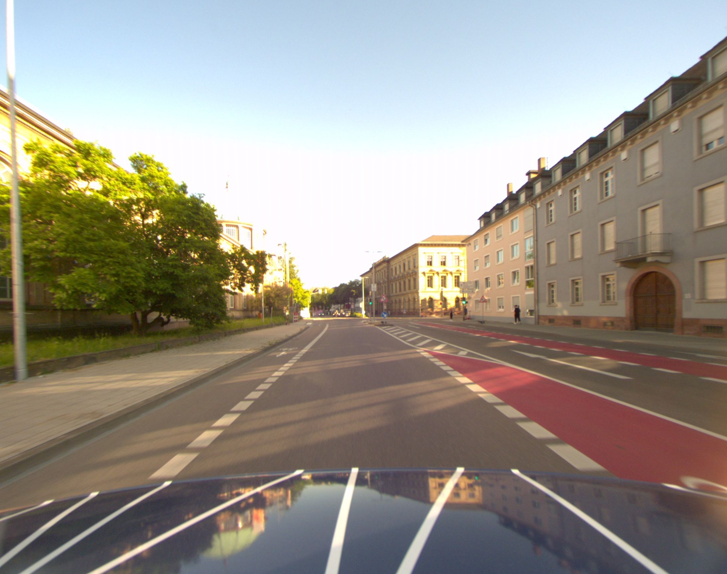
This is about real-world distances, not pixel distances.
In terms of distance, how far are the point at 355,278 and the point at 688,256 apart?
64.7 m

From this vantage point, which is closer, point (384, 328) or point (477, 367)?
point (477, 367)

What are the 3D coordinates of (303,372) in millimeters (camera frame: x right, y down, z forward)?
(-1741, 2452, 8682)

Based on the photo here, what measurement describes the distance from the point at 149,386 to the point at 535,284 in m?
30.0

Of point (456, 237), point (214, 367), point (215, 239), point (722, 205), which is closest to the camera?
point (214, 367)

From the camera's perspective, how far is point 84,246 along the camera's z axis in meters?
9.26

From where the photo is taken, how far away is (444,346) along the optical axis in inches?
503

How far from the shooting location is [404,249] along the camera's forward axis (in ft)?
256

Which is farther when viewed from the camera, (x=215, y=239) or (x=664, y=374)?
(x=215, y=239)

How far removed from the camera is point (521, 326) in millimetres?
25901

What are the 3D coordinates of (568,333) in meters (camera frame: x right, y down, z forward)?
(12.76, 2.99, 19.63)

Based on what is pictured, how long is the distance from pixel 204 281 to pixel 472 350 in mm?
10377

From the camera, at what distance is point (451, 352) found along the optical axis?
35.8 feet

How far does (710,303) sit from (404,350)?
14773 millimetres

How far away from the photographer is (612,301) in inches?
810

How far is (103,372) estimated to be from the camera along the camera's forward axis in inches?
315

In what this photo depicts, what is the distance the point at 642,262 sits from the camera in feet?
60.0

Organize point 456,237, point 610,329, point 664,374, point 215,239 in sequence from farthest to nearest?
1. point 456,237
2. point 610,329
3. point 215,239
4. point 664,374

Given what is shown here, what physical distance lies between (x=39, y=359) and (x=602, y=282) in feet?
91.5

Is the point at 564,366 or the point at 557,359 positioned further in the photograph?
the point at 557,359

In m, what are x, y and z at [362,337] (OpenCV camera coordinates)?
(-0.09, 3.15, 18.95)

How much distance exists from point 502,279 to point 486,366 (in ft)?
97.9

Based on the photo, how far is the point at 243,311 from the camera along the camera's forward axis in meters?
39.0
